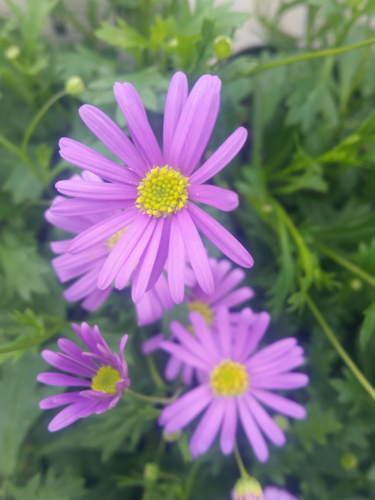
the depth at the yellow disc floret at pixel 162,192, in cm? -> 9.9
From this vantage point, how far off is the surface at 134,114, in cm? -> 9.1
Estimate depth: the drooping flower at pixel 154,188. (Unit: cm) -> 9.9
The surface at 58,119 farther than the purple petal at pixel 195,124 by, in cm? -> 4.6
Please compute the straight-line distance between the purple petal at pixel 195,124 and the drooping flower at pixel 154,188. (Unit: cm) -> 1.4
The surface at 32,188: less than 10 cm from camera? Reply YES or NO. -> NO
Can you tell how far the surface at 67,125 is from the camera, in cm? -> 13.8
